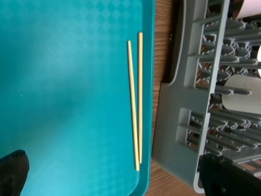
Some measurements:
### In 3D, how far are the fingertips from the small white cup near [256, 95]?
That's about 335 millimetres.

